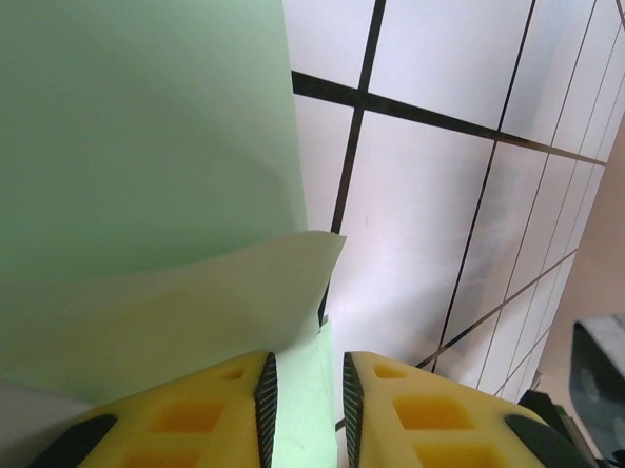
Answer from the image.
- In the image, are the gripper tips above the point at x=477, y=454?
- yes
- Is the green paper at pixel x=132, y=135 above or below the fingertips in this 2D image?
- above
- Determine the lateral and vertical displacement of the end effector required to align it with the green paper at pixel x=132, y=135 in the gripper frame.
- 2.5 centimeters left, 5.7 centimeters up
